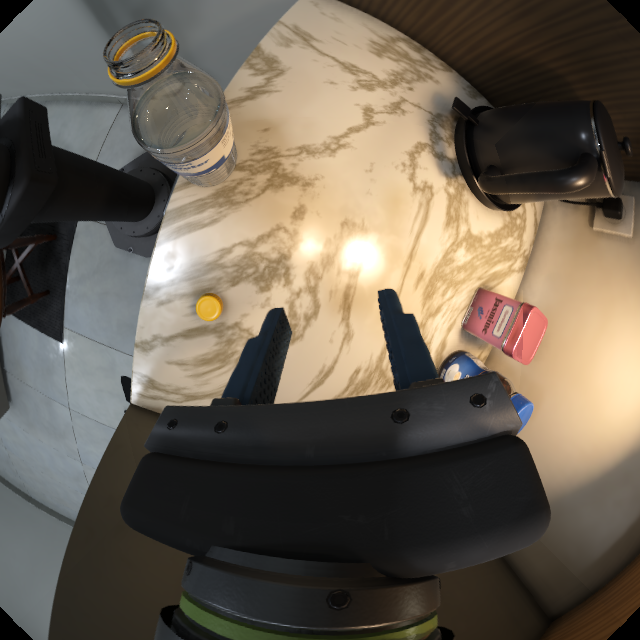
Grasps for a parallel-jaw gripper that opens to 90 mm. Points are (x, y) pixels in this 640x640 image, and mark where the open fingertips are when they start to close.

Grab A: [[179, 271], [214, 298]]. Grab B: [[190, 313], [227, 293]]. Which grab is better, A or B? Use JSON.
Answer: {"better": "B", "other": "finger_hits_object"}

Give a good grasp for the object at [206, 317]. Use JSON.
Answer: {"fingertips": [[191, 294], [228, 317]]}

